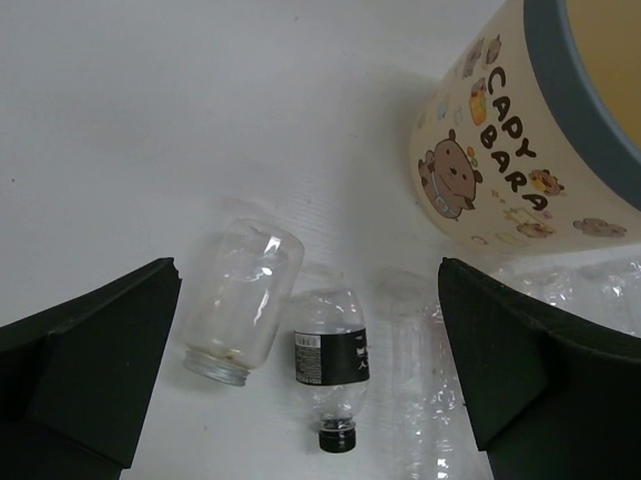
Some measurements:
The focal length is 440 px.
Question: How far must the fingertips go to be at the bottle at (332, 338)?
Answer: Around 8.7 in.

